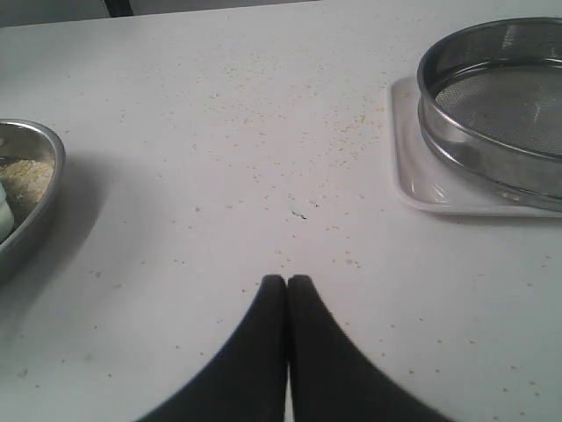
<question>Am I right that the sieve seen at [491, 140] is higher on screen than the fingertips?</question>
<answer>Yes.</answer>
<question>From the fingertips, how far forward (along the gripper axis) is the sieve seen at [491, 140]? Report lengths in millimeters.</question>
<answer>174 millimeters.</answer>
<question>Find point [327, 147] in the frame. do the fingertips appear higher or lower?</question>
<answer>Lower.</answer>
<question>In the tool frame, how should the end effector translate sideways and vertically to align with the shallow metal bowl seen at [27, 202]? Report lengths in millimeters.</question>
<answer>Left 210 millimeters, down 63 millimeters.</answer>
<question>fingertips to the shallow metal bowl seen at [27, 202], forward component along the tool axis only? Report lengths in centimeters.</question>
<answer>23.4 centimeters.</answer>
